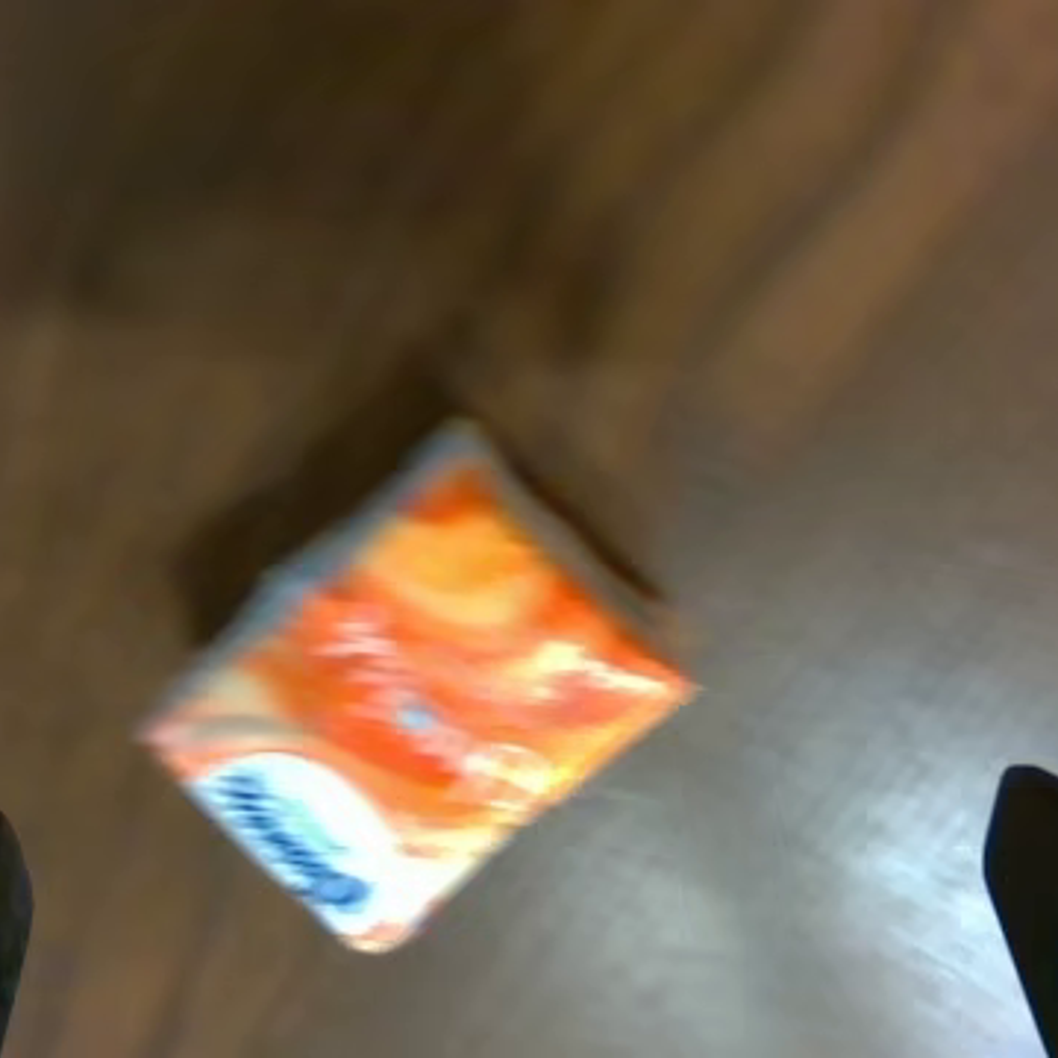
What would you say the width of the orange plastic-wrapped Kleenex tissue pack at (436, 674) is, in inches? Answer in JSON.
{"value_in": 2.8}
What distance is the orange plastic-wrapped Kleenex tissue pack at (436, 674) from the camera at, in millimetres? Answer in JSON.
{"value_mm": 144}
